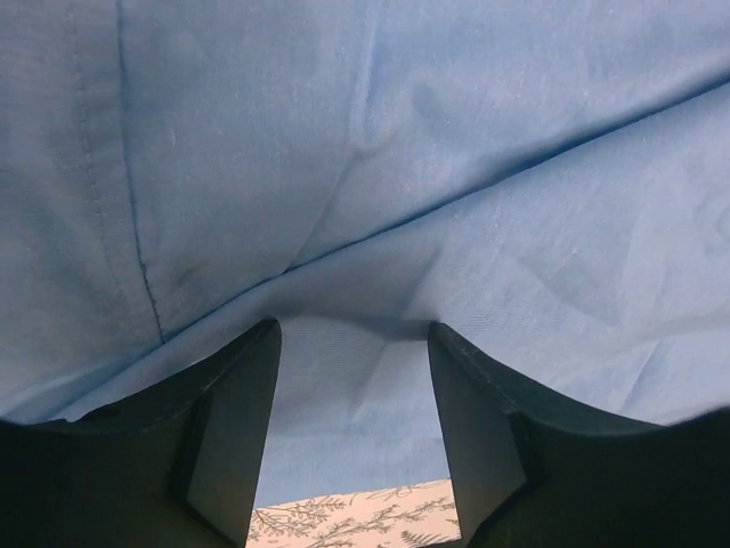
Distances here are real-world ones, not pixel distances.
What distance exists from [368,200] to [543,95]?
51mm

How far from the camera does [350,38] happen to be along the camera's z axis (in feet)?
0.314

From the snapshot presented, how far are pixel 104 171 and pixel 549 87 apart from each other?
108 millimetres

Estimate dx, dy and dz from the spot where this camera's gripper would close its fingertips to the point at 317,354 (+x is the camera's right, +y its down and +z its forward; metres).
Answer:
(-0.012, 0.008, 0.001)

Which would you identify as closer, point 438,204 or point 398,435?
point 438,204

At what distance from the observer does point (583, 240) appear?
138 millimetres

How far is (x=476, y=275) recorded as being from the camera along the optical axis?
14.1 centimetres

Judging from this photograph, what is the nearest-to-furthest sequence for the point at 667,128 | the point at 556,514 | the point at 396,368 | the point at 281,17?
the point at 556,514, the point at 281,17, the point at 667,128, the point at 396,368

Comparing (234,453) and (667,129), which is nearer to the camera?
(234,453)

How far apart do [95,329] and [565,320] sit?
15.2 centimetres

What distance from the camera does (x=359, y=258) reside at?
130 mm

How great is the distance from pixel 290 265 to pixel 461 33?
73 millimetres

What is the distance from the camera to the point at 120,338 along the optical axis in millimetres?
130

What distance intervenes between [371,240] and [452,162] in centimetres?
3.0

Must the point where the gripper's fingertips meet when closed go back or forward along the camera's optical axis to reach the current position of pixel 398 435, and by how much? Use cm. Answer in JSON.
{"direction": "forward", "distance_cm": 3.7}

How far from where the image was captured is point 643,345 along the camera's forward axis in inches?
7.16

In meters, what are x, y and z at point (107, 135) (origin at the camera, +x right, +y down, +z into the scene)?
(-0.054, -0.031, 0.097)

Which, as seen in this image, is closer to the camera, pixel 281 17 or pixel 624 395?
pixel 281 17

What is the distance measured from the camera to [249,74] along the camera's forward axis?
0.096 m

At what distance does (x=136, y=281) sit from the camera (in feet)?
0.393

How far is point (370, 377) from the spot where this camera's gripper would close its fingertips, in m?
0.023

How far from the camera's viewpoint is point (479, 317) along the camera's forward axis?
152 mm

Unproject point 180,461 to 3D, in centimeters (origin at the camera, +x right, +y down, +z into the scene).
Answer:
(-2.8, 2.9, 7.0)

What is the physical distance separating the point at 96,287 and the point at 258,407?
2.11 inches

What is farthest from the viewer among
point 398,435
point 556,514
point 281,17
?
point 398,435

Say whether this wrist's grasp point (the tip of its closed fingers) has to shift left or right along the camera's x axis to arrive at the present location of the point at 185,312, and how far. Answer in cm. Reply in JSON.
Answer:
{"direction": "left", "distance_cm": 4.9}

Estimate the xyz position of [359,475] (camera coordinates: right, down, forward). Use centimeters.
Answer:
(0.2, 8.8, 19.8)
